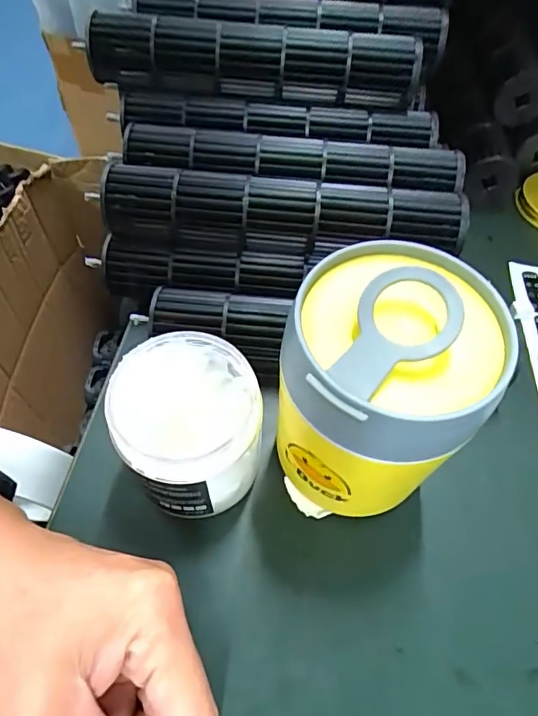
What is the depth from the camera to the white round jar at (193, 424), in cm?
25.9
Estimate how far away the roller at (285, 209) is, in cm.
32.6
